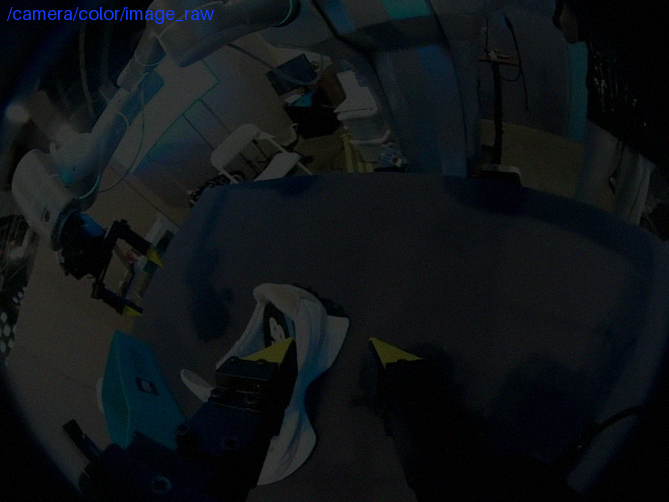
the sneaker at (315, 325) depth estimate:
22.6 cm
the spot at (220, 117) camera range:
169.7 cm
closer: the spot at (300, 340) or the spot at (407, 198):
the spot at (300, 340)
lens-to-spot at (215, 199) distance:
73.8 cm
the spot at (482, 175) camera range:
77.0 cm
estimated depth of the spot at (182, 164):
157.3 cm
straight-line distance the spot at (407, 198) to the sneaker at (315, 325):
25.7 cm
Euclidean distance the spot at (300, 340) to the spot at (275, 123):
263.1 cm
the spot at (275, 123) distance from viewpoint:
218.3 cm
